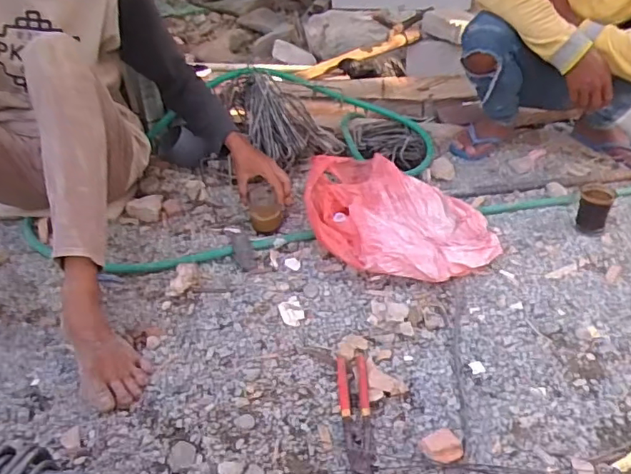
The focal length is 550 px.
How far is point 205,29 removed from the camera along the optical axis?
273.4cm

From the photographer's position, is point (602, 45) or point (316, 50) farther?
point (316, 50)

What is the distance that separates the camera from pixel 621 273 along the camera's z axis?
3.529 feet

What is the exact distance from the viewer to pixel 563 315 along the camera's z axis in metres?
0.973

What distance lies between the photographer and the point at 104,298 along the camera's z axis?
1047 millimetres

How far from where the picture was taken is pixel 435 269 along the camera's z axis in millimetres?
1016

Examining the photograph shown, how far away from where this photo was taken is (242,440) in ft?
2.523

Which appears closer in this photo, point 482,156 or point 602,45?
point 602,45

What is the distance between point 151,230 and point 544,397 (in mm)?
887

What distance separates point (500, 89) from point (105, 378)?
111.4 cm

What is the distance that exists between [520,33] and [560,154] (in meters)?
0.445

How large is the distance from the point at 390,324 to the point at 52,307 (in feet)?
2.058

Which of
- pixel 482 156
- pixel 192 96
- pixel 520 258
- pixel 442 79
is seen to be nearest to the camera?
pixel 520 258

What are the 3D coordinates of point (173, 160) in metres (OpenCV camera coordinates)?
(-0.381, -0.206, 1.467)

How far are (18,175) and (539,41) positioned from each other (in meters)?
1.146

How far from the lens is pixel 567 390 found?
2.747 ft

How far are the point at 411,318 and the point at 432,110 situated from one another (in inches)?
43.92

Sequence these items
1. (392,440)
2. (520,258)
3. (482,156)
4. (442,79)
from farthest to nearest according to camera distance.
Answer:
(442,79)
(482,156)
(520,258)
(392,440)

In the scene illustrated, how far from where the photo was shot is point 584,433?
30.52 inches

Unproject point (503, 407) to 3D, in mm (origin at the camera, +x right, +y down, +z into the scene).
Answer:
(280, 254, 812)

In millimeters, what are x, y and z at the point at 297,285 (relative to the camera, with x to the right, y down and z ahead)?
(-35, 93, 1056)

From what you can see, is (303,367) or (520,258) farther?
(520,258)

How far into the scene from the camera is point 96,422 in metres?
0.792
